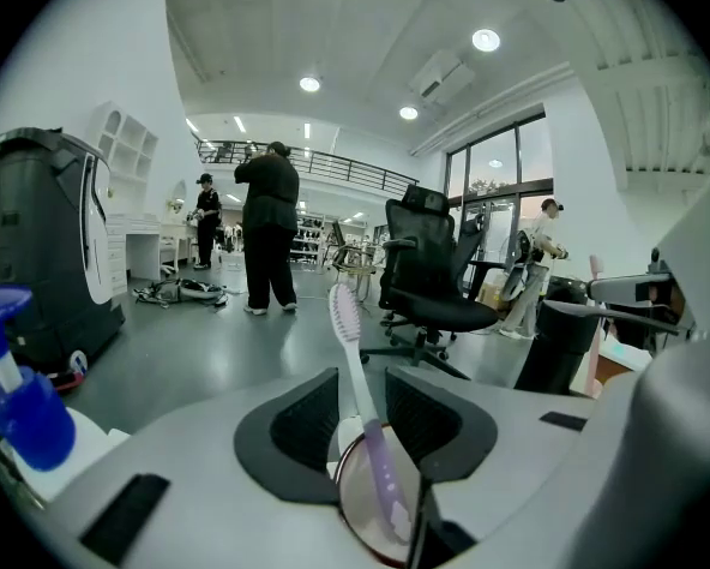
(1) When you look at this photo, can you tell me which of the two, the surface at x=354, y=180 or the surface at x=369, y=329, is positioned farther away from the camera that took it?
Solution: The surface at x=354, y=180
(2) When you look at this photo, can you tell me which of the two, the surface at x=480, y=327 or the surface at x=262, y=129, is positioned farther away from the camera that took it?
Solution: The surface at x=262, y=129
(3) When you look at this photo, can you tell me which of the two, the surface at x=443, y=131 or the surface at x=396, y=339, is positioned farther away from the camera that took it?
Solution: The surface at x=443, y=131
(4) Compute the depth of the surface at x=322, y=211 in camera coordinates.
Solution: Around 6.3m
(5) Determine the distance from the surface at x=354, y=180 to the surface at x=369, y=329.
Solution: Around 5.3m
